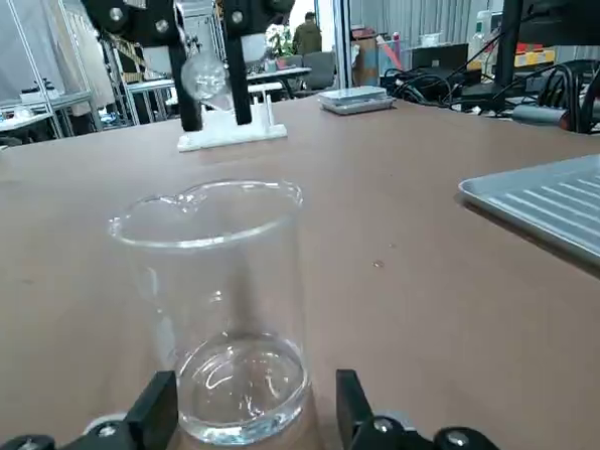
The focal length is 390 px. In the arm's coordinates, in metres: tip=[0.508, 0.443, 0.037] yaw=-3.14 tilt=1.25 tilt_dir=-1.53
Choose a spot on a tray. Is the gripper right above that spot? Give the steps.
Tray: pixel (552, 200)
Where the gripper would land: (269, 427)
Offset right in the picture ≈ 0.246 m
Offset up in the picture ≈ 0.209 m
Picture right, in the arm's axes = (cos(yaw), sin(yaw)) = (cos(-3.14), sin(-3.14)) = (-1.000, -0.002)
Picture up, in the arm's axes = (-sin(yaw), cos(yaw)) = (0.002, -1.000)
Move = offset right · picture right + offset up · picture up = 0.246 · (-1.000, -0.002) + 0.209 · (0.002, -1.000) = (-0.246, -0.209) m
Target = tip + move = (0.508, 0.443) + (-0.246, -0.209) = (0.262, 0.234) m
Length of the move = √((-0.246)² + (-0.209)²) = 0.323 m
Lined up (within 0.02 m)? 0.323 ≥ 0.02, so no
